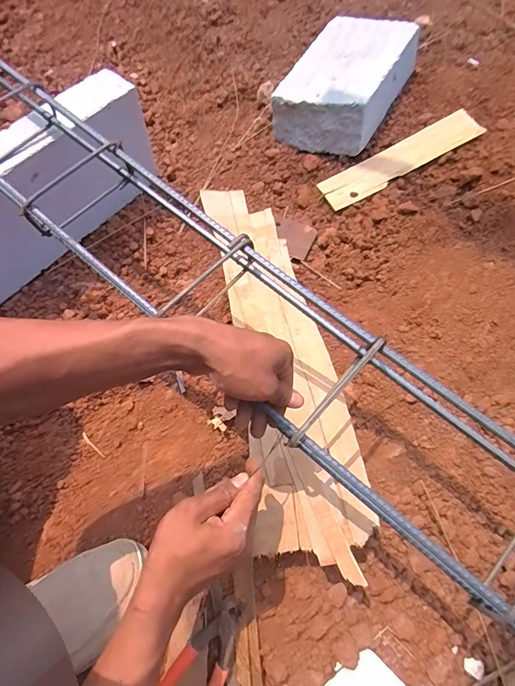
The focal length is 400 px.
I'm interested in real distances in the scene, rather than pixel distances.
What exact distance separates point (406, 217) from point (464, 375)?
0.31 metres

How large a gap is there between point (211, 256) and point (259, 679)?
639mm

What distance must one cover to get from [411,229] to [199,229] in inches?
15.45

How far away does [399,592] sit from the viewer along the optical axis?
0.49 meters

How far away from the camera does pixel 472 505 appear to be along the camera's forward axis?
51.7 cm

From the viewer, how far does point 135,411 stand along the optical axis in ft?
2.11

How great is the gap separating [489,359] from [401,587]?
0.33m

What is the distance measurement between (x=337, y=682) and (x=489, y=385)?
0.41 m

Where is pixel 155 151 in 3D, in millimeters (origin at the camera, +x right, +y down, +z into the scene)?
(-219, -414, 870)

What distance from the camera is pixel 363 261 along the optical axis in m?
0.71

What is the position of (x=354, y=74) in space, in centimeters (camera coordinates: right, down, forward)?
(18.8, -52.2, 78.5)

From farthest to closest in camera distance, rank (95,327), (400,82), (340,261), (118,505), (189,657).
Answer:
(400,82)
(340,261)
(118,505)
(189,657)
(95,327)

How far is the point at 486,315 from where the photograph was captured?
61.6 centimetres

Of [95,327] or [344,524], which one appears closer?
[95,327]

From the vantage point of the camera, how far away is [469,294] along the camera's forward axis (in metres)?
0.65

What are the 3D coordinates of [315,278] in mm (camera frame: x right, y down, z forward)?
(106, -116, 732)

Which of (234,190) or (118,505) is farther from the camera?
(234,190)

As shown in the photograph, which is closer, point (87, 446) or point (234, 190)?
point (87, 446)

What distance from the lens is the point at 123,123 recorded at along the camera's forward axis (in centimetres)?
67.5

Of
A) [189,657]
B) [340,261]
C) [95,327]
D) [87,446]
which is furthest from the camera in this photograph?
[340,261]

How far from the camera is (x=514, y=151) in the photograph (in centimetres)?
72.4

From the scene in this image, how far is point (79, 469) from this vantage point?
23.90 inches

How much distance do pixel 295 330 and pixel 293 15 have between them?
34.59 inches
